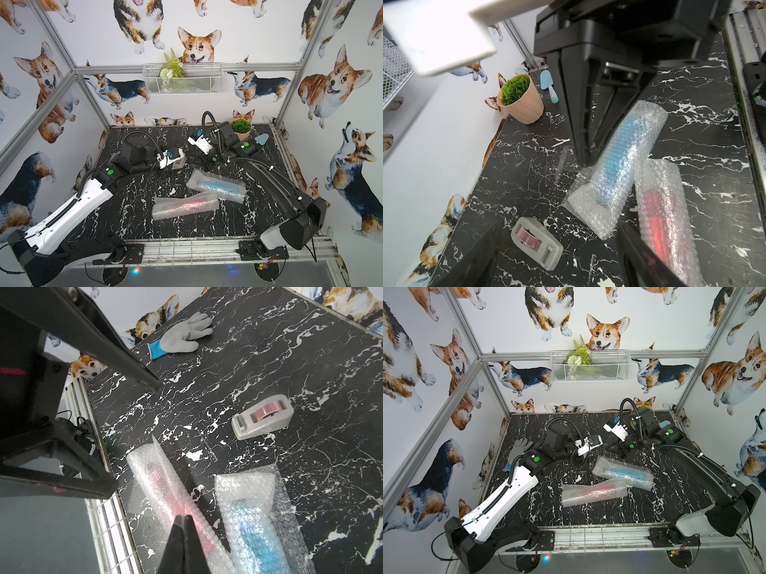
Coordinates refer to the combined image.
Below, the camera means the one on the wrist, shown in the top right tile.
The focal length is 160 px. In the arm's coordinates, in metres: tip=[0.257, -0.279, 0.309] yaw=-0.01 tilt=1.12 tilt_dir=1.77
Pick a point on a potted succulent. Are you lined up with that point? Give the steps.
Potted succulent: pixel (519, 99)
Where the gripper would land if lowered vertically: (620, 251)
Offset right in the picture ~ -0.201 m
Offset up in the picture ~ 0.362 m
Picture right, in the arm's axes = (cos(yaw), sin(yaw)) = (cos(-0.01), sin(-0.01)) = (1.000, -0.010)
Picture up, in the arm's axes = (-sin(yaw), cos(yaw)) = (0.010, 1.000)
Move = offset right * picture right + offset up * picture up = -0.201 * (1.000, -0.010) + 0.362 * (0.010, 1.000) = (-0.197, 0.364) m
Target = tip + move = (0.257, -0.279) + (-0.197, 0.364) = (0.060, 0.085) m
Distance to move = sqrt((-0.197)**2 + 0.364**2) = 0.414 m
Lined up (within 0.02 m)? 0.414 >= 0.02, so no
